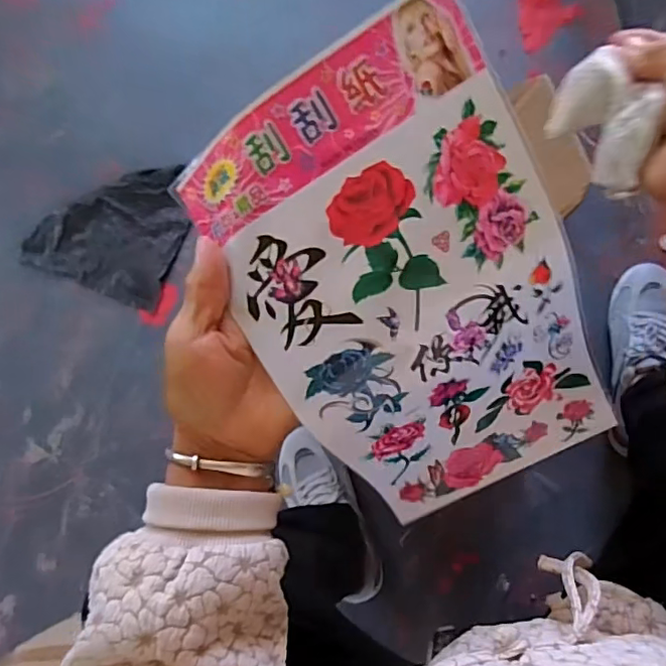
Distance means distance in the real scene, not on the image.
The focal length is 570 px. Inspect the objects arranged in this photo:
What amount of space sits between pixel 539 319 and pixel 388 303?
9.2 centimetres

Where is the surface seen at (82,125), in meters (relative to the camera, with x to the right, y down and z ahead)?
(-0.384, -0.314, 1.051)

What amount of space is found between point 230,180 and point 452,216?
0.362 feet

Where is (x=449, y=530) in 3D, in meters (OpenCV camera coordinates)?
(0.161, 0.268, 0.722)

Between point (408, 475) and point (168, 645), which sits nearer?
point (168, 645)

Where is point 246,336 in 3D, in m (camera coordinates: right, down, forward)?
(-0.043, 0.005, 0.316)

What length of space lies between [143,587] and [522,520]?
1.851 ft

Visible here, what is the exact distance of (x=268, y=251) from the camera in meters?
0.30

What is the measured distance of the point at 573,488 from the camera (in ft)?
2.26

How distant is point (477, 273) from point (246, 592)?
0.20 meters

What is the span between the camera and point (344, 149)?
0.953 feet

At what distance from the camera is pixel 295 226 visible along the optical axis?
301 millimetres

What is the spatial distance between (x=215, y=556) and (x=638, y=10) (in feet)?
2.77

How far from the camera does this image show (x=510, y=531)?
0.70 metres

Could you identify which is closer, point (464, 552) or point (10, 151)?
point (464, 552)

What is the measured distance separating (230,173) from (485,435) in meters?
0.22

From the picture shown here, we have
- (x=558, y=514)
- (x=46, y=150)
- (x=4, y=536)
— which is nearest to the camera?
(x=558, y=514)

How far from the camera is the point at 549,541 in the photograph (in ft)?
2.25

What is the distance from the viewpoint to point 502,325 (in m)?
0.31

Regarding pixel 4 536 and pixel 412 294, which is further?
pixel 4 536

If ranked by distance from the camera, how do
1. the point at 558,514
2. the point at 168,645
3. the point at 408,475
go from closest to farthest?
the point at 168,645 → the point at 408,475 → the point at 558,514

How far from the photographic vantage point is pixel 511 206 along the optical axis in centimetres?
28.4

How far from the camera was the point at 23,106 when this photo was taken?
1.07 meters
